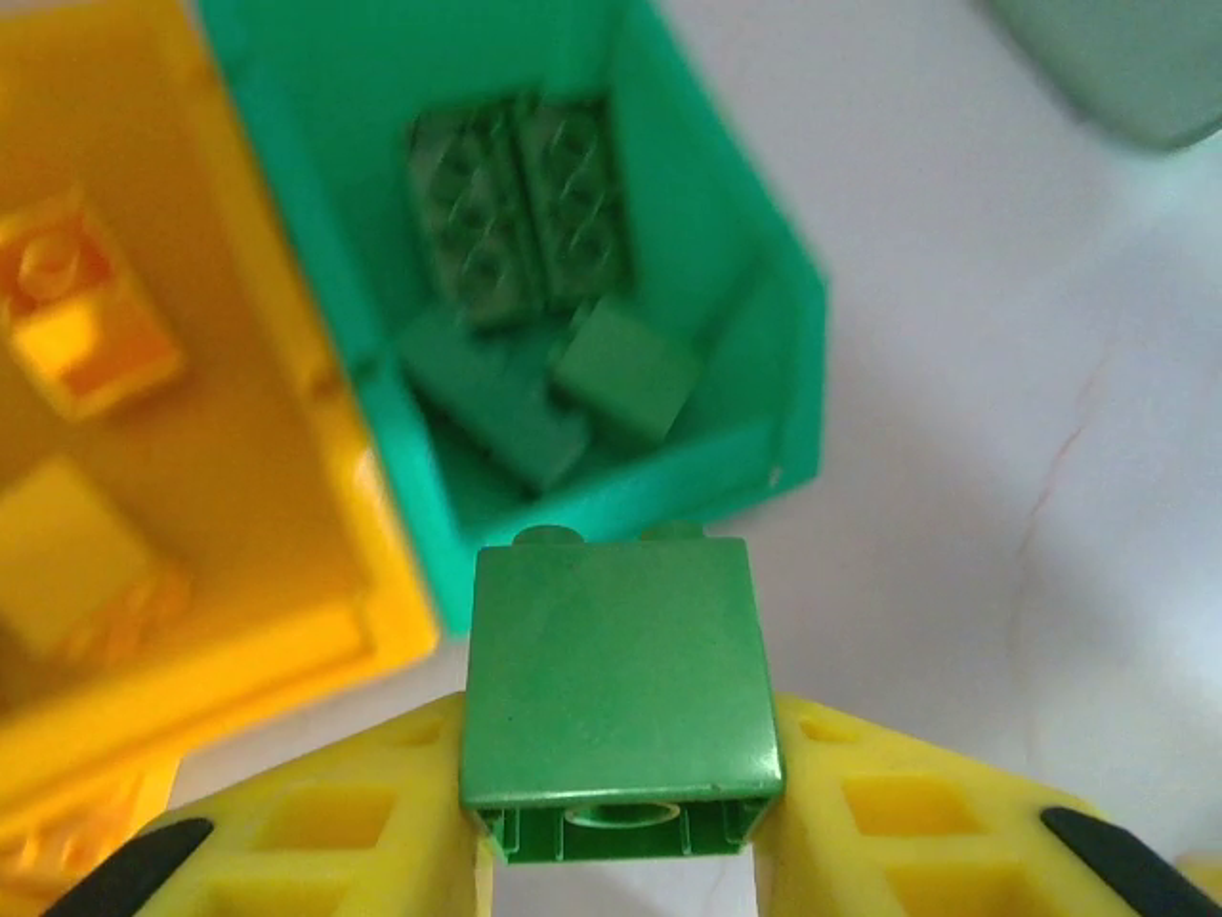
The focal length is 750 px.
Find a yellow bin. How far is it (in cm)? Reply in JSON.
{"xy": [205, 558], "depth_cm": 21.6}
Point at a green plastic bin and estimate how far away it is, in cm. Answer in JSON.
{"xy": [329, 77], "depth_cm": 22.7}
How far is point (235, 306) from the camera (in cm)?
23.9
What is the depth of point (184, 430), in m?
0.227
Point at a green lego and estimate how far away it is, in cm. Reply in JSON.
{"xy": [621, 730], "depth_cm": 7.6}
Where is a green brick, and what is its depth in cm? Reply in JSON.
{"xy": [478, 381], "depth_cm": 21.6}
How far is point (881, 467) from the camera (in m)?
0.269
